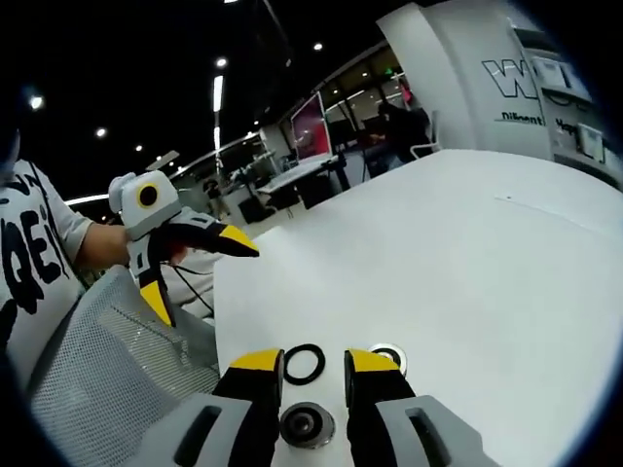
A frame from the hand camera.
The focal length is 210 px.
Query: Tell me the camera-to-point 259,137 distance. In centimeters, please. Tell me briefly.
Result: 452.0 cm or so.
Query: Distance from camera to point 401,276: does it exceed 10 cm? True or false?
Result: true
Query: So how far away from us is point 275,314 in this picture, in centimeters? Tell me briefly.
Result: 26.6 cm, roughly.
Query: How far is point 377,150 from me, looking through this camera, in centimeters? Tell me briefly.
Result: I'd estimate 179.4 cm.
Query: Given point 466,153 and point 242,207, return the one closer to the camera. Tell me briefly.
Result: Point 466,153.
